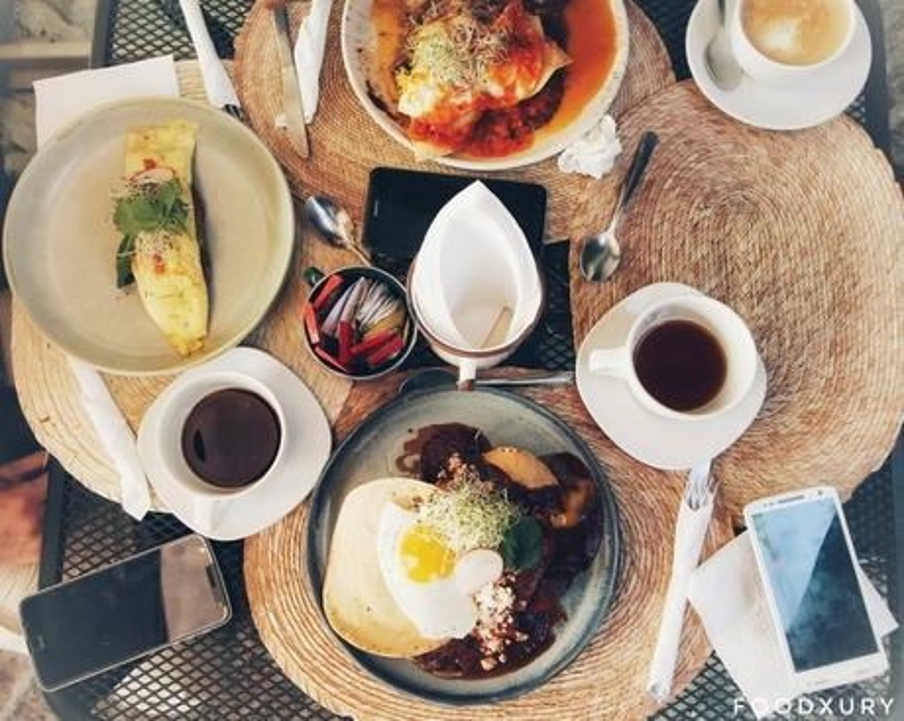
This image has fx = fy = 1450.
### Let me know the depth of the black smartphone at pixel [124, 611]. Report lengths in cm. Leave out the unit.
108.0

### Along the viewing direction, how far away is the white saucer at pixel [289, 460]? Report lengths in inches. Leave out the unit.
41.3

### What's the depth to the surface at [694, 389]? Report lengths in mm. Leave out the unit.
1037

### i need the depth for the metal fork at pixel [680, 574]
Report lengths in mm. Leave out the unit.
1050

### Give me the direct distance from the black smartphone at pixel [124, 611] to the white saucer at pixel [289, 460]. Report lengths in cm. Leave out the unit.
17.3

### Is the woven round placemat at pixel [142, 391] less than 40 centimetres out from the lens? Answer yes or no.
No.

